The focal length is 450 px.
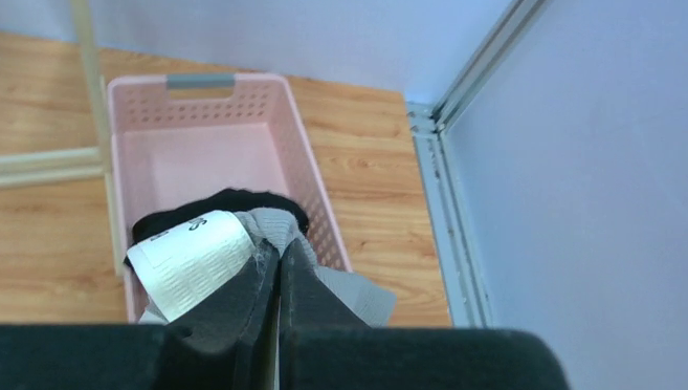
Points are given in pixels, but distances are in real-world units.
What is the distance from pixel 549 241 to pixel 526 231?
0.040 metres

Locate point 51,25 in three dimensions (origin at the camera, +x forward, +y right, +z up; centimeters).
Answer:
(55.4, -38.7, 22.4)

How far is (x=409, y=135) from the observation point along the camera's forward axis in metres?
0.694

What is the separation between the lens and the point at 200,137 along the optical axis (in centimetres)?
56.5

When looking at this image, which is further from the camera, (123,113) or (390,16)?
(390,16)

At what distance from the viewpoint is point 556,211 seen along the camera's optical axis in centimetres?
54.8

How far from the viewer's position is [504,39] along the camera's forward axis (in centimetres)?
63.3

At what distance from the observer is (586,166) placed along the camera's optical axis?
1.680 ft

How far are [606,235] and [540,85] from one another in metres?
0.206

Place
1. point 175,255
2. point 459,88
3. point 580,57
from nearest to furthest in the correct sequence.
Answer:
point 175,255 → point 580,57 → point 459,88

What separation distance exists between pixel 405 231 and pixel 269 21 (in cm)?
33.1

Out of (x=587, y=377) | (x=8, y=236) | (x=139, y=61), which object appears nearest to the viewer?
(x=8, y=236)

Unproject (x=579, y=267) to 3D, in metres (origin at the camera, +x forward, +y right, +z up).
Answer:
(0.511, 0.252, -0.078)

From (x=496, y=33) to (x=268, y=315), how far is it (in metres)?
0.645

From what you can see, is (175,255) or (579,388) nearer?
(175,255)

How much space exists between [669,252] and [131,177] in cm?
54.7

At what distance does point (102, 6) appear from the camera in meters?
0.541

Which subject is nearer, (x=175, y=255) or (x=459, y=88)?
(x=175, y=255)

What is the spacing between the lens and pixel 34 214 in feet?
1.474

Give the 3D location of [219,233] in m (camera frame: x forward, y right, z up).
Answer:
(0.141, -0.040, -0.012)

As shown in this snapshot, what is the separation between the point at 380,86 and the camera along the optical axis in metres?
0.722

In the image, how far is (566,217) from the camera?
534 millimetres

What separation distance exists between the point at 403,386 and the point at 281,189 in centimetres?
54.2
